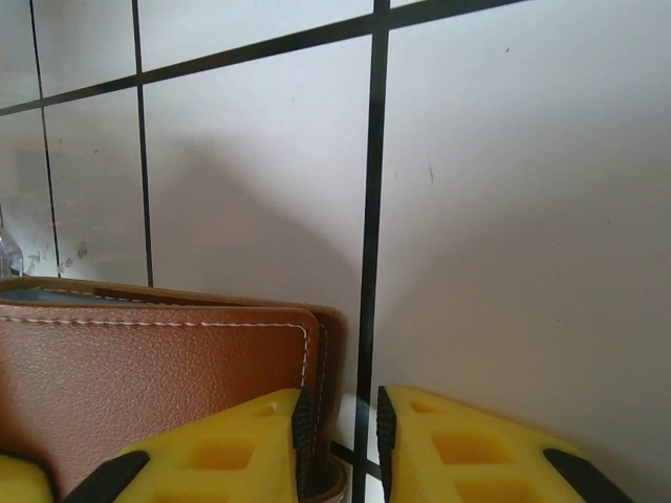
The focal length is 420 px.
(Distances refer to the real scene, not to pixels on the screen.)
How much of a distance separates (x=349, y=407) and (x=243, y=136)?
0.249 ft

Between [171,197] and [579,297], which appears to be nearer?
[579,297]

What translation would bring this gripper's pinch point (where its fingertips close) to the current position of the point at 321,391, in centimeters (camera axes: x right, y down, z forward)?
(-0.5, -0.2, 0.6)

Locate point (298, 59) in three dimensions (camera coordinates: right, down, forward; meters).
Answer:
(-0.009, -0.046, 0.097)

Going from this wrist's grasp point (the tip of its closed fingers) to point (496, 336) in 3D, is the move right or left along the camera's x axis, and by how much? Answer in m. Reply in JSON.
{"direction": "right", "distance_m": 0.028}

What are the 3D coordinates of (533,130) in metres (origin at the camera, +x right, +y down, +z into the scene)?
(0.033, -0.021, 0.068)

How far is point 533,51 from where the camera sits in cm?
6.6

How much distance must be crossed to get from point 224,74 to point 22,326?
7.9 cm

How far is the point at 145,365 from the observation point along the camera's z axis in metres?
0.086

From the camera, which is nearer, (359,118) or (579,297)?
(579,297)

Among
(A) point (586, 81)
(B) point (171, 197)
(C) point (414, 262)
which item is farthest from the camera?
(B) point (171, 197)

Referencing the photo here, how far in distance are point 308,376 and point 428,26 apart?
75mm

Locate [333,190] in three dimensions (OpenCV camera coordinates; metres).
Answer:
(0.000, -0.015, 0.095)

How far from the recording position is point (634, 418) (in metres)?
0.064

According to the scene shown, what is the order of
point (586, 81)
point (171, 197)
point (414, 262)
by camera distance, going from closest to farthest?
point (586, 81), point (414, 262), point (171, 197)

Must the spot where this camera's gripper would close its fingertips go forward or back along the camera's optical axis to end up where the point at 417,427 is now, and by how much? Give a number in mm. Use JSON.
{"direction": "back", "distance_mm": 22}

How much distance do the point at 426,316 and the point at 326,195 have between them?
0.036 metres

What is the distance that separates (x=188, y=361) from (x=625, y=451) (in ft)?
0.263

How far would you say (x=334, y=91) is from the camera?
9.2 centimetres

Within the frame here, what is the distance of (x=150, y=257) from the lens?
6.10 inches

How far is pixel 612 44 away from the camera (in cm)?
5.9

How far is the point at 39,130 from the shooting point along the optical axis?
0.212 metres

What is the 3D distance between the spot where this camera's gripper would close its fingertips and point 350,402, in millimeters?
8

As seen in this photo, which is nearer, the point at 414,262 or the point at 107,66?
the point at 414,262

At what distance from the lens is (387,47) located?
8.2cm

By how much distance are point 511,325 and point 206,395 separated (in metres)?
0.063

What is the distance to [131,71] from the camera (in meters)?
0.146
